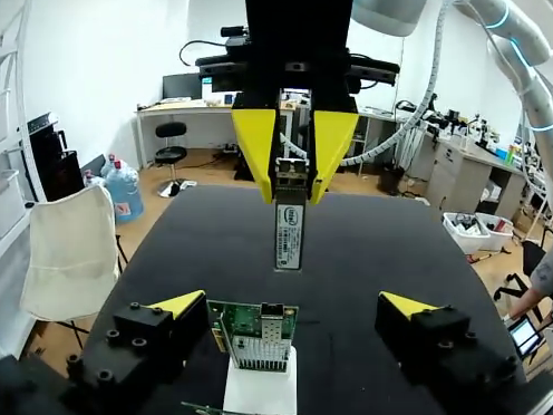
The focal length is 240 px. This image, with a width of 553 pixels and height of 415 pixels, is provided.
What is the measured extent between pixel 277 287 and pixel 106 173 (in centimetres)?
195.4

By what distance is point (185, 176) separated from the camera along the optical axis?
2.439m

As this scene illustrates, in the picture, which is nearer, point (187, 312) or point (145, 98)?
point (187, 312)

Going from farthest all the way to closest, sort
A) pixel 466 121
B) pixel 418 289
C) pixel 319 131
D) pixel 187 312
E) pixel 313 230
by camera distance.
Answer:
pixel 466 121 > pixel 313 230 > pixel 418 289 > pixel 319 131 > pixel 187 312

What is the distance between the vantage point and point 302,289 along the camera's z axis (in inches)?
13.43

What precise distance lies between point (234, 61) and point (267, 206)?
1.340 ft

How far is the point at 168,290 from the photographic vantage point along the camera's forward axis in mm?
320

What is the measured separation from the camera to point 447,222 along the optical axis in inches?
57.90

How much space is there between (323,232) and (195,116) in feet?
9.642

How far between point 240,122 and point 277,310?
0.124 meters

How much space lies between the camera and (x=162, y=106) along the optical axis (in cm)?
233.0

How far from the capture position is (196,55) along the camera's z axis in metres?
2.466

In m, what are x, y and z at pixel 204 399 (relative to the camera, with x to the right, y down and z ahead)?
(-0.085, 0.215, 0.189)

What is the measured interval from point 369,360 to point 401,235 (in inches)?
11.94

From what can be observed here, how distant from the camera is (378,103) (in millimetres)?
2463

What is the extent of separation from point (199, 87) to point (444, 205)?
302.9cm

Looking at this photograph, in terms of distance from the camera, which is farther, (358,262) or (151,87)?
(151,87)

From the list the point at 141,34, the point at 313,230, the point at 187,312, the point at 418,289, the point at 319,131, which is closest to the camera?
the point at 187,312

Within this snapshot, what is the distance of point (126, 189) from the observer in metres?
1.578

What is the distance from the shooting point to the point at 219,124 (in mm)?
2889

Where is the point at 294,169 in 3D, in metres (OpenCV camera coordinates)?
(0.010, -0.021, 0.126)

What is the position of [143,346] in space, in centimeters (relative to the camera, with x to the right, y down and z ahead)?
(-4.2, 4.2, 5.4)
